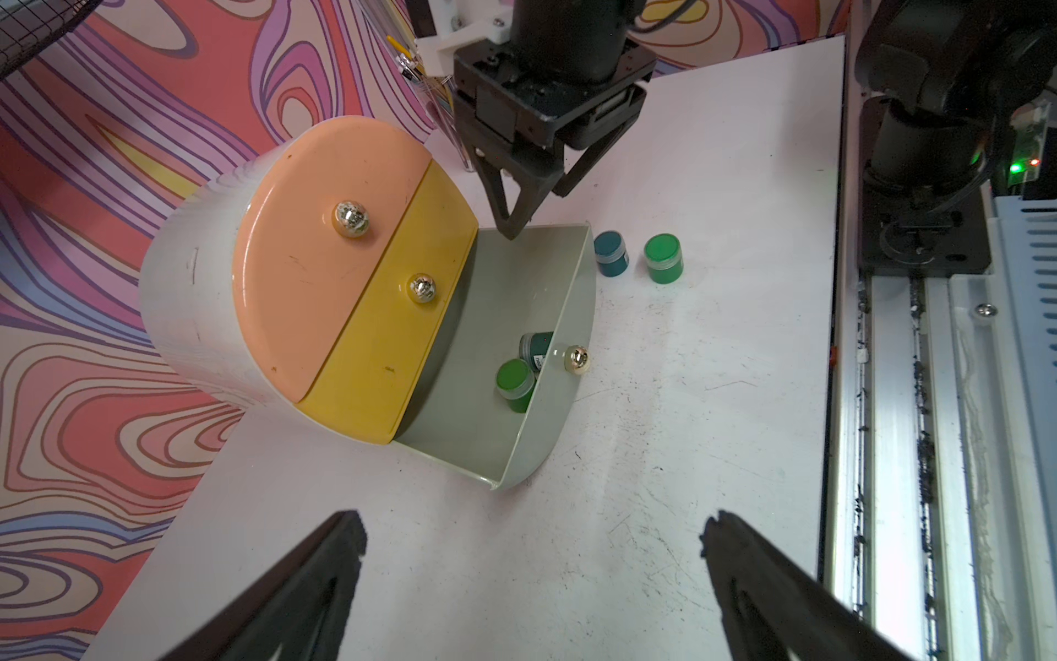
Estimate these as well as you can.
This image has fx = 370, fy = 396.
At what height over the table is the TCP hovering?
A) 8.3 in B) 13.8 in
A) 8.3 in
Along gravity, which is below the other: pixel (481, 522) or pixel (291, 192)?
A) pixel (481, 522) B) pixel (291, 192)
A) pixel (481, 522)
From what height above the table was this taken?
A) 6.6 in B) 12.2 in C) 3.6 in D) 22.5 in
B) 12.2 in
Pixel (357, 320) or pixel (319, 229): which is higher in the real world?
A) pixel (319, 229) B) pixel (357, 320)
A) pixel (319, 229)
